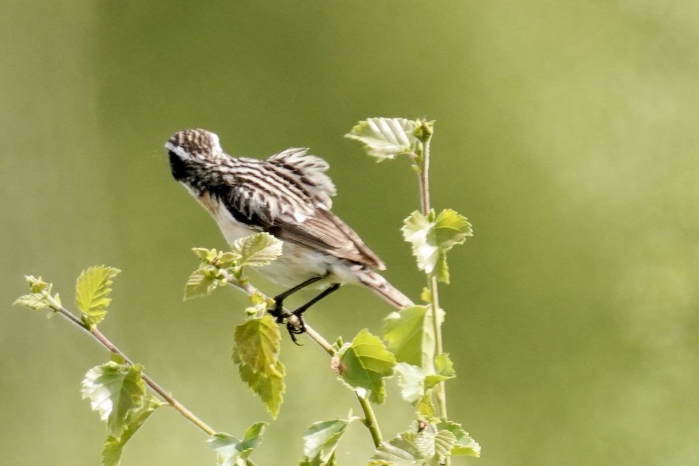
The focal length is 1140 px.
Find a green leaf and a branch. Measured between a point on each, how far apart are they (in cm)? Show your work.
Green leaf: at (261, 360), depth: about 46.1 cm
Branch: at (328, 350), depth: about 50.2 cm
Gap in the image plane: about 2.7 cm
Depth gap = 50.2 - 46.1 = 4.1 cm
Straight-line distance = sqrt(gap in the image plane^2 + depth gap^2) = sqrt(2.7^2 + 4.1^2) = 4.9 cm
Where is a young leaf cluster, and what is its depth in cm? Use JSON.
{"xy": [230, 263], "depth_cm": 45.9}
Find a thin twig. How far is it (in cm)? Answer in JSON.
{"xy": [433, 279], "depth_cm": 47.0}
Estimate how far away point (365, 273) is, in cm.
70.6
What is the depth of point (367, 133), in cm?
48.4
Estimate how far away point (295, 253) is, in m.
0.725
